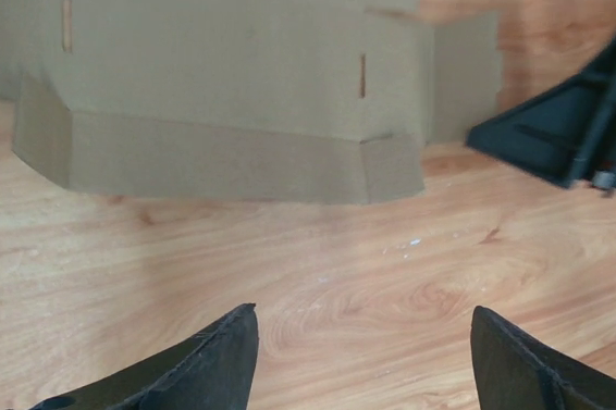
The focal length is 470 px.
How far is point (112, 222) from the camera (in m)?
0.268
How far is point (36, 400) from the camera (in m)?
0.257
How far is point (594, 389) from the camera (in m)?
0.085
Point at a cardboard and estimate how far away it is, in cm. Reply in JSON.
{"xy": [245, 97], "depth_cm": 29.5}
